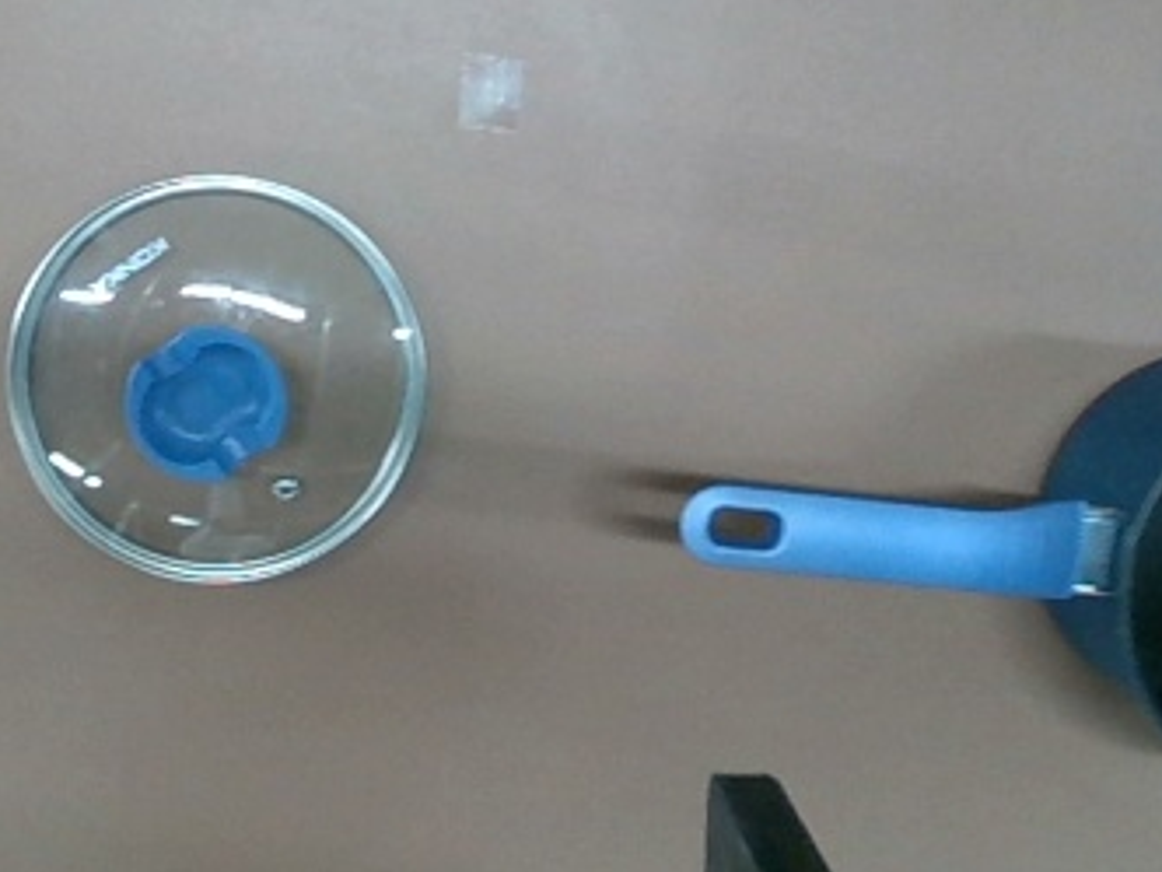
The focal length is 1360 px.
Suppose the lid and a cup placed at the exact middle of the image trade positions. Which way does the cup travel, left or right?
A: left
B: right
A
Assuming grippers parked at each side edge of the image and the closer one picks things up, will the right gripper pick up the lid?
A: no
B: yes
A
